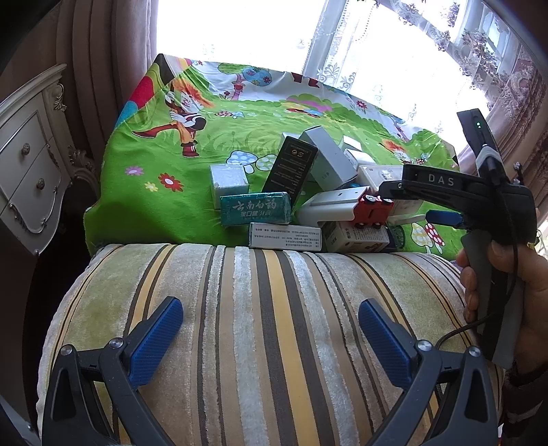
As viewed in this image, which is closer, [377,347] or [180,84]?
[377,347]

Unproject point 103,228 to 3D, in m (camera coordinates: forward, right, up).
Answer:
(0.194, -0.198, 0.011)

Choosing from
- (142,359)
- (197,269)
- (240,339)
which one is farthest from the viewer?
(197,269)

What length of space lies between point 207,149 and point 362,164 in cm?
23.6

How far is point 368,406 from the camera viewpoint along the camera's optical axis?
0.08 m

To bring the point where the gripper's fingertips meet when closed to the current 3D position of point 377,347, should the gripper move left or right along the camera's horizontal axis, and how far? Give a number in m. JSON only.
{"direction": "right", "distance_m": 0.054}

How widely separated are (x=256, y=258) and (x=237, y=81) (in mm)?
583

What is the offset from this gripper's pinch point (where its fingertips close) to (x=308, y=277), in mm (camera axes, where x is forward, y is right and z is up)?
(21, 28, 5)

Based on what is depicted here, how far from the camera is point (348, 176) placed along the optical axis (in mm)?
243

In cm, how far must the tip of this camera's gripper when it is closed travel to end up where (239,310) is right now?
2.2

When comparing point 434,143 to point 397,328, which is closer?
point 397,328

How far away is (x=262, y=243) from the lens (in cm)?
19.9

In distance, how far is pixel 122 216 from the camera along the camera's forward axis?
0.19 meters

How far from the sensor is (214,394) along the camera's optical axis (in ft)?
0.27

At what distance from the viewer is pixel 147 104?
0.27m

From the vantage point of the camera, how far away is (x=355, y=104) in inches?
23.76

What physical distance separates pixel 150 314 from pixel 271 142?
0.34 m

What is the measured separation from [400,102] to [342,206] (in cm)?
83.3

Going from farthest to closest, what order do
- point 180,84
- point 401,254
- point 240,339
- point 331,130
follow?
point 331,130 → point 180,84 → point 401,254 → point 240,339

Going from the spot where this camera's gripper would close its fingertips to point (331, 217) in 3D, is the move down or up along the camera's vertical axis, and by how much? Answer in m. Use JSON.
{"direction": "up", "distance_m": 0.056}

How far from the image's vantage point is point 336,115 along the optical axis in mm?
546

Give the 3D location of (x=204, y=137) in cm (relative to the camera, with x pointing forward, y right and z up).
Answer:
(32.8, -11.4, 17.4)

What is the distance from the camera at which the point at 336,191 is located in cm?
23.7

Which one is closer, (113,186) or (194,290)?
(194,290)

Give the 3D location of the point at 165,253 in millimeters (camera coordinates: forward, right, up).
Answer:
(158, -85, -13)

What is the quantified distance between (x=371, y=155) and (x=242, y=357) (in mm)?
490

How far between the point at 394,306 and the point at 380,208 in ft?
0.37
